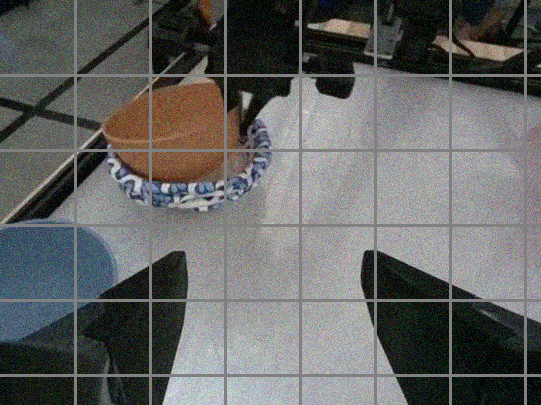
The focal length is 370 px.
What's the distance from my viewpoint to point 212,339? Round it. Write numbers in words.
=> Thirty-three centimetres.
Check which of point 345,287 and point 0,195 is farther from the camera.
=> Point 0,195.
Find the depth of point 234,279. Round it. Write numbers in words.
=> Thirty-seven centimetres.
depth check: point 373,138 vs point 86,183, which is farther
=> Point 373,138.
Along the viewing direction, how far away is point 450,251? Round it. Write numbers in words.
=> Forty-two centimetres.
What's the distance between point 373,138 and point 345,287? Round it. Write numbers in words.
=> Twenty-seven centimetres.
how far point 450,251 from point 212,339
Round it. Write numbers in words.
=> Twenty-eight centimetres.
